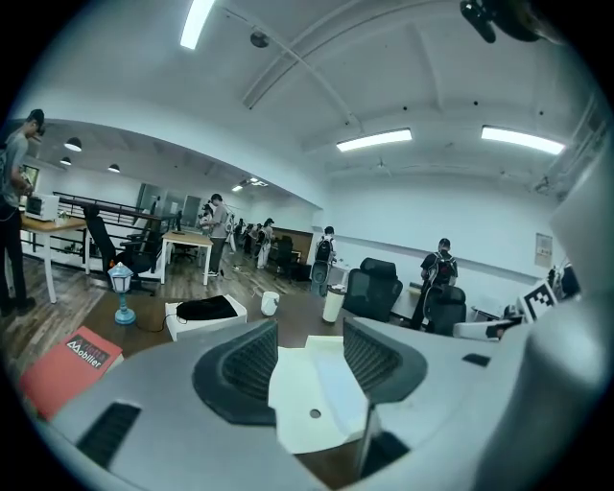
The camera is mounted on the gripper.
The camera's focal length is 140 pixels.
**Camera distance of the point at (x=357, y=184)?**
3.38 meters

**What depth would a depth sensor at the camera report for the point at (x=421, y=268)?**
2.29 meters

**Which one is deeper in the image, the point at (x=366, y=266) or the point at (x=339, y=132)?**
the point at (x=339, y=132)

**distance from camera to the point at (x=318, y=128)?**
2.47 meters

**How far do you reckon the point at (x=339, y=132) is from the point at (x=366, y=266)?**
2.66 meters

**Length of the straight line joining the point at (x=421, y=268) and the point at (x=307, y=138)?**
3.64 meters

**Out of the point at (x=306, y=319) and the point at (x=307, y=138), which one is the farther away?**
the point at (x=307, y=138)

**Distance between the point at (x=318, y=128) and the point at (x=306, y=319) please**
3.30 meters

